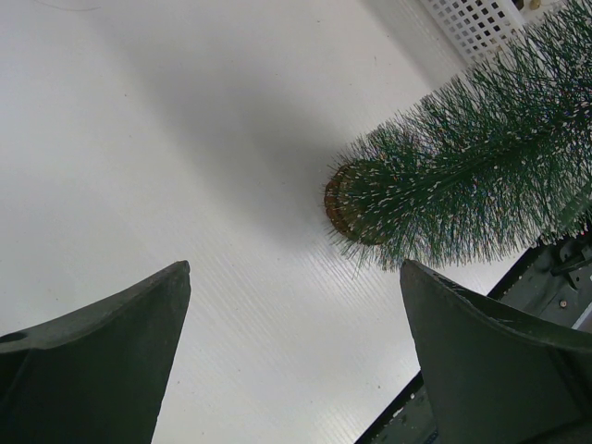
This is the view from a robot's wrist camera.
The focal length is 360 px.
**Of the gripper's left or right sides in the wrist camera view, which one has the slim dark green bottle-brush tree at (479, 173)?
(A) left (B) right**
B

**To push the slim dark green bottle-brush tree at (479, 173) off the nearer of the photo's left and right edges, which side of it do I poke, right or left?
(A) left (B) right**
A

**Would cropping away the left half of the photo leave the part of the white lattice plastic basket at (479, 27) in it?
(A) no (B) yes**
B

